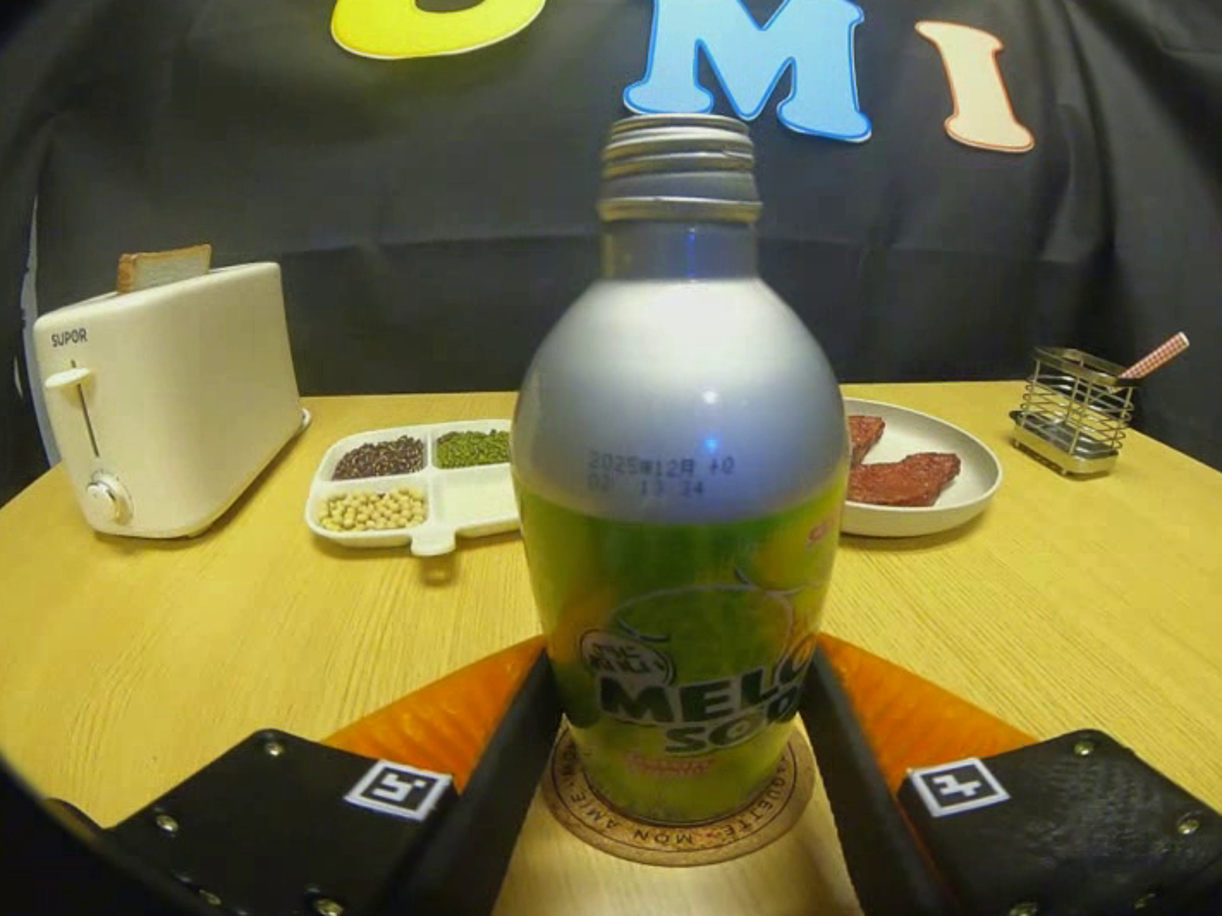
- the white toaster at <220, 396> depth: 25 centimeters
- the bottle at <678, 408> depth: 8 centimeters
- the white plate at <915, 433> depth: 41 centimeters
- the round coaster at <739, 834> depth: 11 centimeters
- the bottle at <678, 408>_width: 6 centimeters
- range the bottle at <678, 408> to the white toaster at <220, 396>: 32 centimeters
